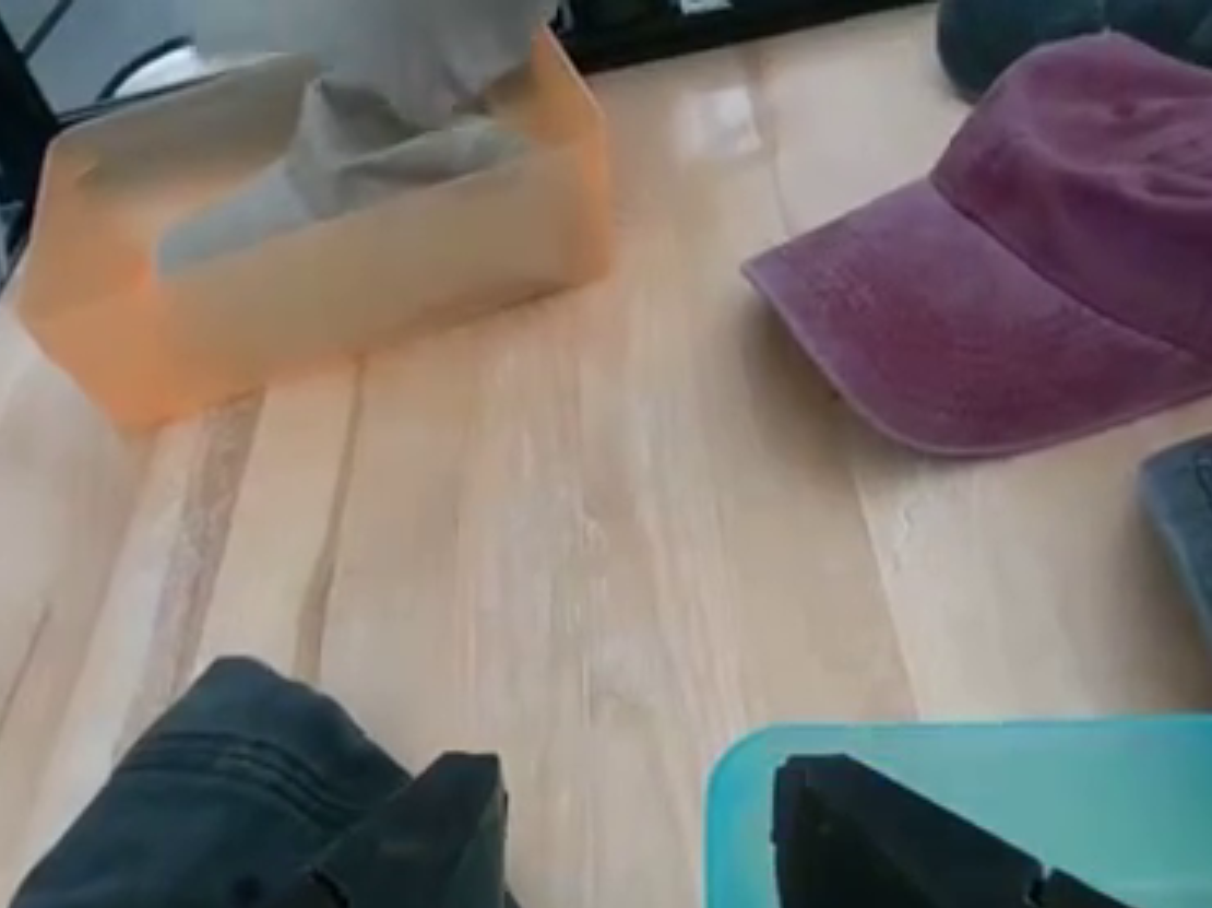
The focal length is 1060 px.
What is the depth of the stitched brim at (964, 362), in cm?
34.3
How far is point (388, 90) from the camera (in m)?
0.458
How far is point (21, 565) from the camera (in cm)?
42.7
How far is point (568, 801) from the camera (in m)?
0.305
